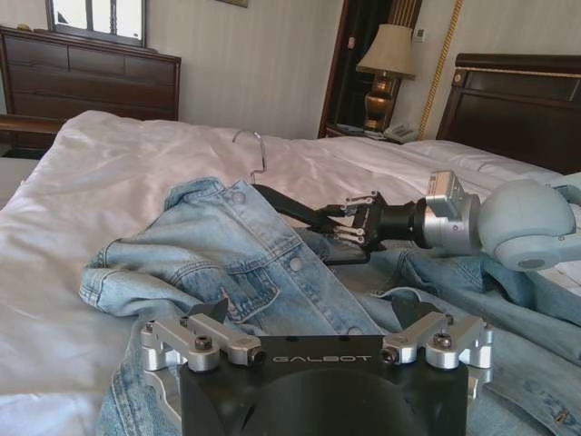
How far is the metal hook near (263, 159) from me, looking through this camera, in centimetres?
About 122.9 centimetres.
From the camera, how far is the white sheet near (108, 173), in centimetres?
Estimated at 83.2 centimetres.
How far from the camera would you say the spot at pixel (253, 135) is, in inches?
The spot at pixel (253, 135) sits about 63.5 inches away.
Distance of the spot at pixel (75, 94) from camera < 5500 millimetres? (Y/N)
Y.
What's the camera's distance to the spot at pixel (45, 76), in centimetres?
Approximately 250.7 centimetres.
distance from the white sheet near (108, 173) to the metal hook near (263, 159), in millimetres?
approx 527 millimetres
